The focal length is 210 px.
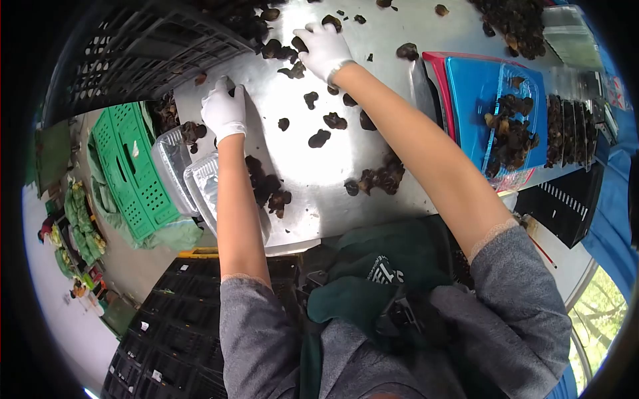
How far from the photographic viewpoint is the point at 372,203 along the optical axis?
1.474 ft

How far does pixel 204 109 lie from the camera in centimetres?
29.3

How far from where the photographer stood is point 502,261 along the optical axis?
0.456 ft

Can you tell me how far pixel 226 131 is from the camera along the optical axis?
11.19 inches

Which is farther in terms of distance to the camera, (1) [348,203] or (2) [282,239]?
(2) [282,239]

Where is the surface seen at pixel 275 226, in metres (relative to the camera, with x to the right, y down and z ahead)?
(-0.141, 0.056, 0.473)

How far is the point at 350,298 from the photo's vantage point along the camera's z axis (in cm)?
21.7

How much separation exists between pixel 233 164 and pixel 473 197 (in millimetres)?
335

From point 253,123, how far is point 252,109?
1.22 inches

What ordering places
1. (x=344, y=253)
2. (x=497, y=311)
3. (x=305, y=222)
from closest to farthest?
(x=497, y=311) → (x=344, y=253) → (x=305, y=222)

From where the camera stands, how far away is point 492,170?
0.288m

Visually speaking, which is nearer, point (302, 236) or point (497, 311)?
point (497, 311)

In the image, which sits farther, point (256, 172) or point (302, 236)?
point (302, 236)

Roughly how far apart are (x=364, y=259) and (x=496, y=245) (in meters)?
0.252

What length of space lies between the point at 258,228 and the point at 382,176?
0.258 meters

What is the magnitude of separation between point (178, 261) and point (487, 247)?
2051 mm

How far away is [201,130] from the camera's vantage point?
0.358 metres

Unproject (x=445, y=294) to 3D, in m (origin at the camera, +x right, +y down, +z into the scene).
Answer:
(0.139, 0.114, 0.208)

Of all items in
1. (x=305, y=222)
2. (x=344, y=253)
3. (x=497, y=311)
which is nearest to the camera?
(x=497, y=311)

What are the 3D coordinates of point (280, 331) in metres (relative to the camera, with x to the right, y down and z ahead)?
(-0.069, 0.167, 0.219)

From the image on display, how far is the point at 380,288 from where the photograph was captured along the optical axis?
0.234 meters

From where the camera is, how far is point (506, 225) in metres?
0.151

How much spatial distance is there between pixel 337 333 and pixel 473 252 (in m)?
0.181
